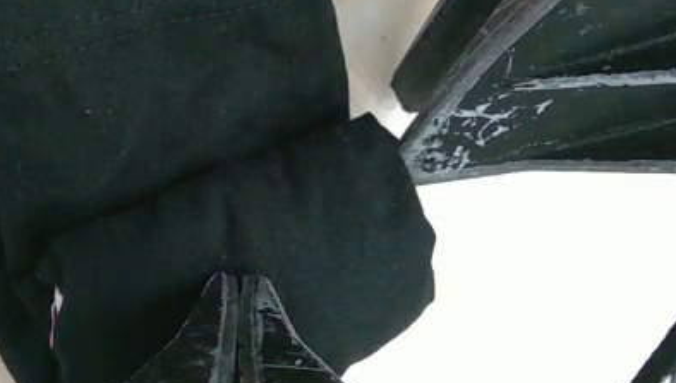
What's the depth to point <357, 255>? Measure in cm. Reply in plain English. From the lens, point <357, 255> is about 15.9 cm away.
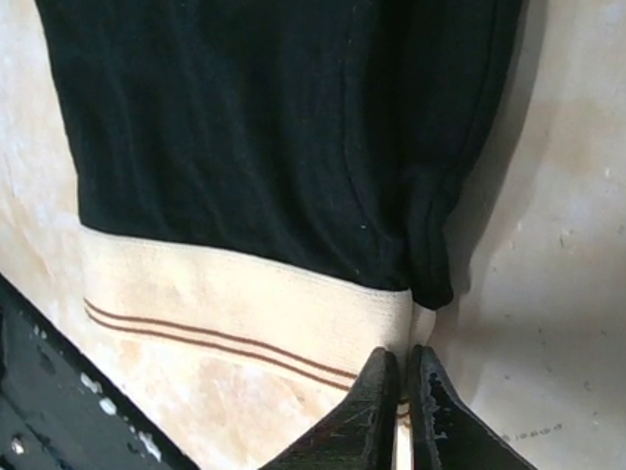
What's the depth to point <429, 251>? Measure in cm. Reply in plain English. From the lens, point <429, 251> is about 13.8 cm away.
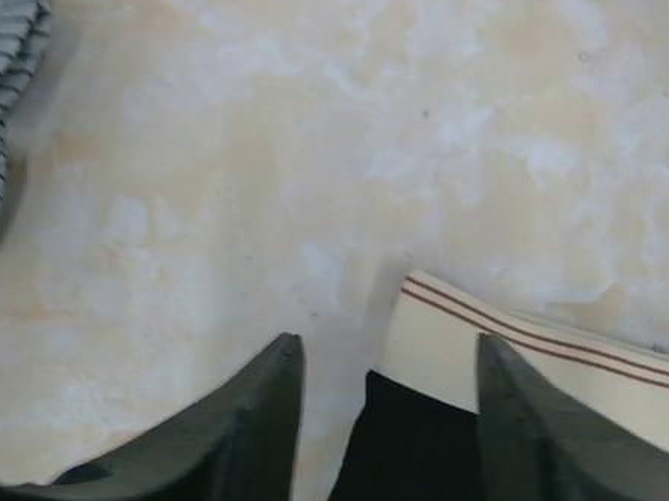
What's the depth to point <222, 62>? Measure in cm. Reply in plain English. From the lens, point <222, 62> is about 23.4 cm away.
